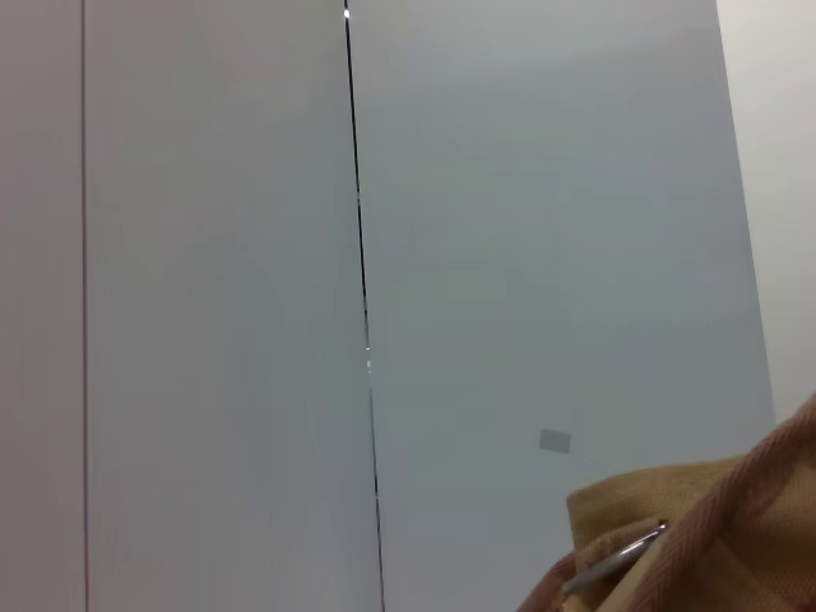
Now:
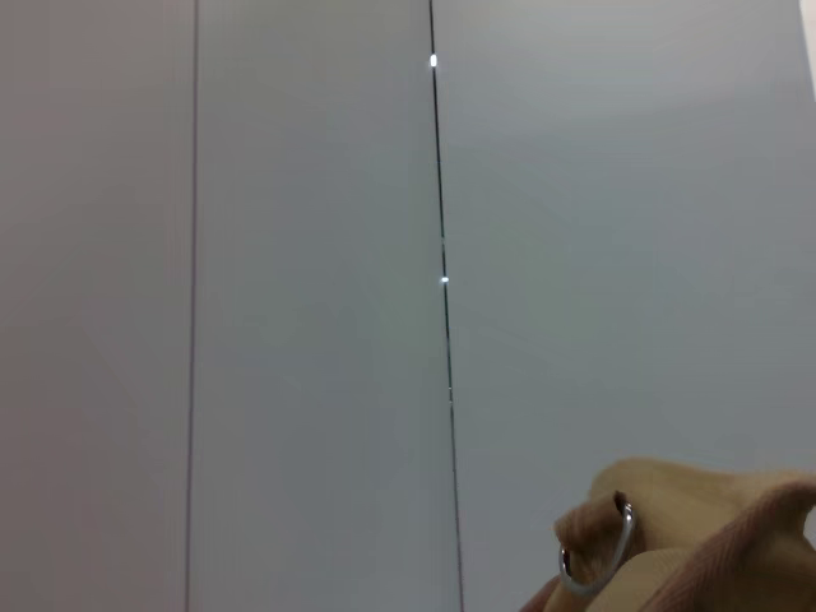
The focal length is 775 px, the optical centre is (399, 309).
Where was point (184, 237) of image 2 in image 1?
[70, 190]
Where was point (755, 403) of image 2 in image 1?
[663, 352]
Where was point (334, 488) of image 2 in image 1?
[247, 451]
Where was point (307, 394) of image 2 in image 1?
[215, 355]
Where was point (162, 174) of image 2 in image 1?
[42, 120]
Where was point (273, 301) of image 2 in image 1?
[174, 258]
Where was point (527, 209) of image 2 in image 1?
[442, 162]
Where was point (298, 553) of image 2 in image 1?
[209, 519]
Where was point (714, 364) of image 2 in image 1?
[625, 314]
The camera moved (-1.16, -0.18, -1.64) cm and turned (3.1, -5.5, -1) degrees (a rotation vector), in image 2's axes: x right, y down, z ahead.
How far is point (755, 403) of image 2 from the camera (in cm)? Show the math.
Match in image 1: (663, 352)
Lens distortion: small
With the camera's turn undone = (663, 352) rotated by (-3.1, 5.5, 1) degrees = (749, 402)
Parallax in x = 749 - 755 = -6 px, too small to triangulate
Depth by eye: about 76.6 cm
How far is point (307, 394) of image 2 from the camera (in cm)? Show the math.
Match in image 1: (215, 355)
Lens distortion: small
With the camera's turn undone = (215, 355) rotated by (-3.1, 5.5, 1) degrees = (290, 394)
Parallax in x = 290 - 307 = -17 px
Pixels from centre = 290 - 399 = -109 px
Depth = (focal length * move right - pixels from centre * move ahead) / parallax = (775 * (-1.16) - (-109) * (-1.64)) / (-17) = (-899 - 178.76) / (-17) = -1077.76 / (-17) = 63.4 cm
